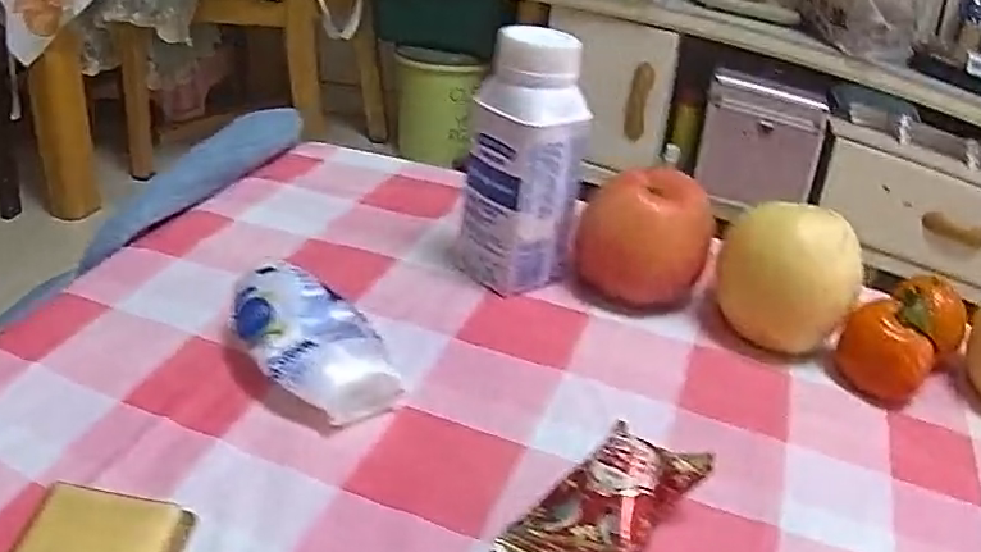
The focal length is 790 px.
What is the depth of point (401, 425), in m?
0.33
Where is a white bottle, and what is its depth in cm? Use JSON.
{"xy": [530, 117], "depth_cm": 35.2}
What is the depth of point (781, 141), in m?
1.19
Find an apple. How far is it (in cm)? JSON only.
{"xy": [644, 232], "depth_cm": 37.7}
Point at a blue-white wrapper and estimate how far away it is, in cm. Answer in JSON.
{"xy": [316, 347], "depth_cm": 32.4}
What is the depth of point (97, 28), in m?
1.38
